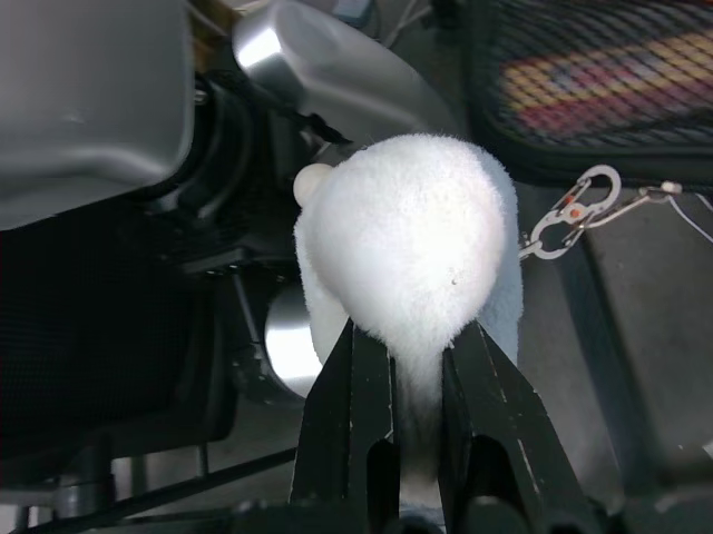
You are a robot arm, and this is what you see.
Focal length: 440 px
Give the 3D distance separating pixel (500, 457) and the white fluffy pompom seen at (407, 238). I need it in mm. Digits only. 36
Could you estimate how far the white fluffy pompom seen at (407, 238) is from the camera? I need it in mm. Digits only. 73
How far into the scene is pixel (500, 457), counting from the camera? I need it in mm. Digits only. 62
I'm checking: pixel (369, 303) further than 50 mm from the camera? Yes
